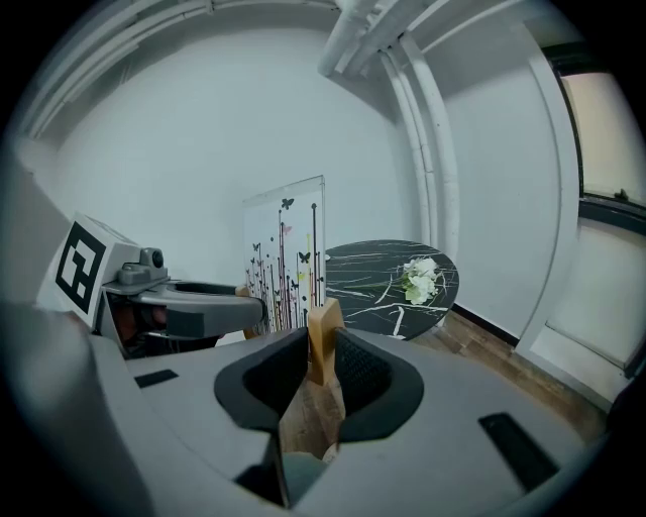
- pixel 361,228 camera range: 104 centimeters.
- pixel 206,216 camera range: 74 centimeters.
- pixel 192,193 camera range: 68 centimeters.
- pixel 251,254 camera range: 14 centimeters.
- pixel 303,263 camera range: 11 centimeters.
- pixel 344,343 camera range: 9 centimeters.
